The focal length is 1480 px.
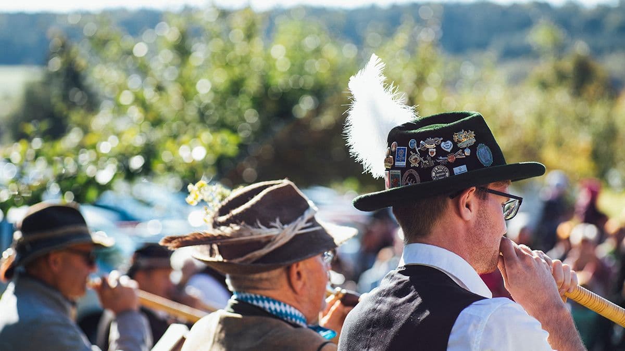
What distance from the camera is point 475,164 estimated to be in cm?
412

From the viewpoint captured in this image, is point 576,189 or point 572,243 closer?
point 572,243

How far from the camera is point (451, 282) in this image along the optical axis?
3998 mm

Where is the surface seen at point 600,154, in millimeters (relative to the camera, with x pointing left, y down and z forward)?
(-11997, -869, 61687)

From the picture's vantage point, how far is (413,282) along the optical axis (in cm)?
405

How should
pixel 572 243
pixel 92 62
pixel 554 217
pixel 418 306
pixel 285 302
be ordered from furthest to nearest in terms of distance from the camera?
pixel 92 62
pixel 554 217
pixel 572 243
pixel 285 302
pixel 418 306

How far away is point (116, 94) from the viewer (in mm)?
22109

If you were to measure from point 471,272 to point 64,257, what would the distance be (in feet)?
13.6

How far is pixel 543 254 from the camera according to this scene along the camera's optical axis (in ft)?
14.7

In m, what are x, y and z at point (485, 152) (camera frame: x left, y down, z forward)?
(-0.49, -0.07, 4.17)

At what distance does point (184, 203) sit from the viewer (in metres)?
28.7

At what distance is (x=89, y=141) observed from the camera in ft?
35.9

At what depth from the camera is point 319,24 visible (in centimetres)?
3350

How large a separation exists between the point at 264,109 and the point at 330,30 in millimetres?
12815

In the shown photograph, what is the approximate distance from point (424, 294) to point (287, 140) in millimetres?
20362

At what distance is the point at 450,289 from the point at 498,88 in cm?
5970

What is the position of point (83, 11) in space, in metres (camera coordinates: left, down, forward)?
(5.27, -3.77, 34.00)

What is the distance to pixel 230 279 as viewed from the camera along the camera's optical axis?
19.6ft

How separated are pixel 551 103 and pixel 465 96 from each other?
29.7 meters

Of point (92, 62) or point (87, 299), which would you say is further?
point (92, 62)

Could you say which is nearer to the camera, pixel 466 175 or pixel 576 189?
pixel 466 175

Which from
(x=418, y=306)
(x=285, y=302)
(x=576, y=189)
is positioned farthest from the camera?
(x=576, y=189)

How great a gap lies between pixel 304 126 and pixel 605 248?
379 inches
